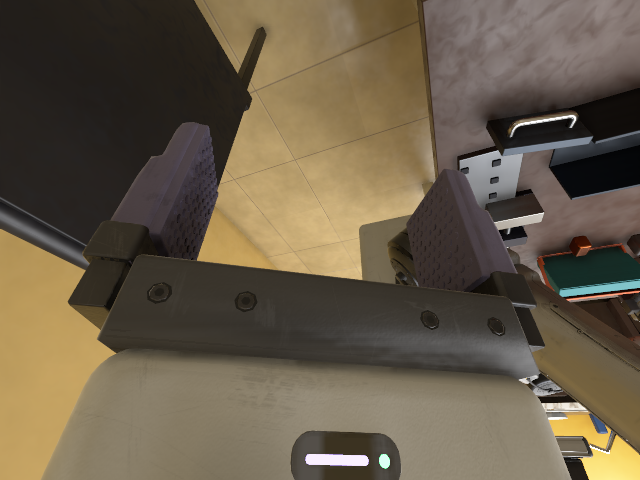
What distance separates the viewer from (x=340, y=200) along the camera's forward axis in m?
1.80

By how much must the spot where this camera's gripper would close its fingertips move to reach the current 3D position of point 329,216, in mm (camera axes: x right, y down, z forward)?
(62, -132, 1800)

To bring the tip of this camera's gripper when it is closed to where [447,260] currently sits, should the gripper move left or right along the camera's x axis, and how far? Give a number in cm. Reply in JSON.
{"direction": "right", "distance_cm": 4.7}

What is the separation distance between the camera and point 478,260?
93mm

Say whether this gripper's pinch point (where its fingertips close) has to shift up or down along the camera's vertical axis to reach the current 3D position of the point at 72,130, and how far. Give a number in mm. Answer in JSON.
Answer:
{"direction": "up", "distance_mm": 98}

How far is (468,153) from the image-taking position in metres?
0.59

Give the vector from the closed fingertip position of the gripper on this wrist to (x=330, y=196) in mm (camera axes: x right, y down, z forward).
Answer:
(63, -244, 1648)

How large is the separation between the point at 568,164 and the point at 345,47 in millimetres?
898

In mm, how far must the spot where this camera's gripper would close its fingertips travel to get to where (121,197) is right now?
346

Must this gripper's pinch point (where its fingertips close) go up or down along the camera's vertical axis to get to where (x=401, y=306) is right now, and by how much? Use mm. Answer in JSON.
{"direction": "down", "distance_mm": 42}

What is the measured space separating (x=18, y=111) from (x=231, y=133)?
0.39 metres

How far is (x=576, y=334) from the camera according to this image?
0.25 meters

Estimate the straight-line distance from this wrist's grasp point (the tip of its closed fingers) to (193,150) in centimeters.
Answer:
5.5

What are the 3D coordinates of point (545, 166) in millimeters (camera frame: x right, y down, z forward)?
(484, -158, 615)

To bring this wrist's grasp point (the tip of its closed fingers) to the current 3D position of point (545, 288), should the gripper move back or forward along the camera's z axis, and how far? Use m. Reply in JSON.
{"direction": "forward", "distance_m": 0.176}

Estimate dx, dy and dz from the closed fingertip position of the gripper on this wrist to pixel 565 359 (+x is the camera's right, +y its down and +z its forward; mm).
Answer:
(210, 129, 118)

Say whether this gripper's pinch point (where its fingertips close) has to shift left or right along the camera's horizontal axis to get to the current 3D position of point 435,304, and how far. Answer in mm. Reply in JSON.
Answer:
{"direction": "right", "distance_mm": 27}

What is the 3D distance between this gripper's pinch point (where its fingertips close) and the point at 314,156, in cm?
147.3

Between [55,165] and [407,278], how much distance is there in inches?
17.35

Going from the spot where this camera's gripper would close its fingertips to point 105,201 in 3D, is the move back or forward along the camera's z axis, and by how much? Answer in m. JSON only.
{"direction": "forward", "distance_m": 0.214}
